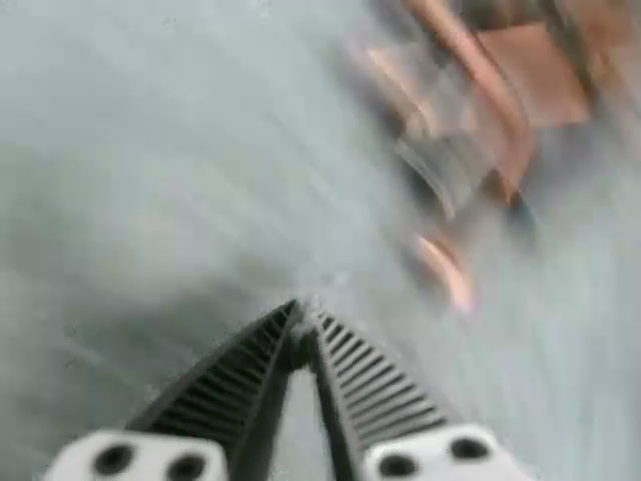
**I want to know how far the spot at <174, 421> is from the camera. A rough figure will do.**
Close to 9 centimeters.

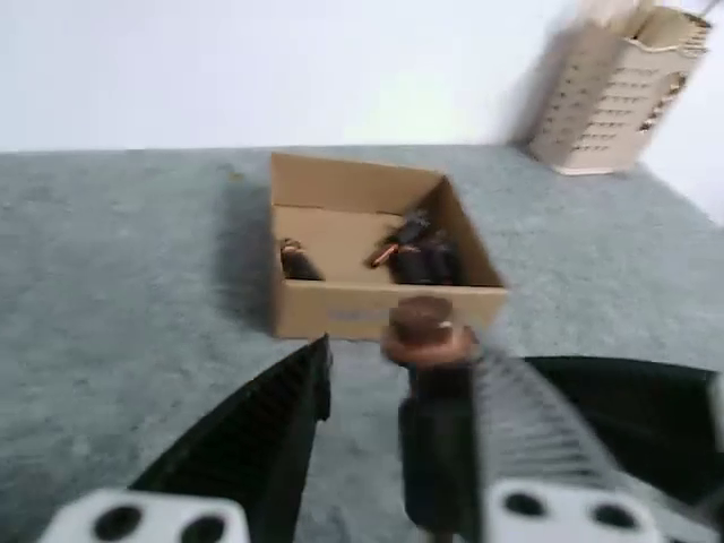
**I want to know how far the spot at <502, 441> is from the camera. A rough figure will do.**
Close to 9 centimeters.

